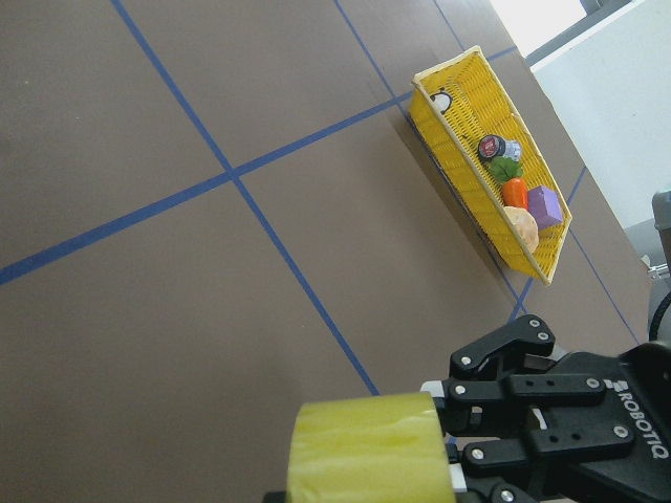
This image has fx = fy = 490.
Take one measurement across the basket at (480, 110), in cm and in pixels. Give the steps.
Real span ≈ 39.0 cm
Opposite edges: (435, 66), (555, 269)
Span in pixels = √((555 - 435)² + (269 - 66)²) = 236 px
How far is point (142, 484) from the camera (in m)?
0.343
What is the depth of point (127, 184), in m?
0.419
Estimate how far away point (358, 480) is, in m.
0.151
